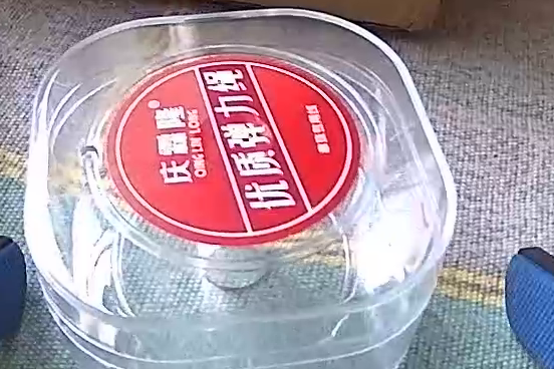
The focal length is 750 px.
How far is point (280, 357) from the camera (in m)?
0.109
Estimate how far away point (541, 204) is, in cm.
17.3
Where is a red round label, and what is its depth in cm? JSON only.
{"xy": [238, 202], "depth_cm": 11.3}
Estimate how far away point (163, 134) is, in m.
0.123
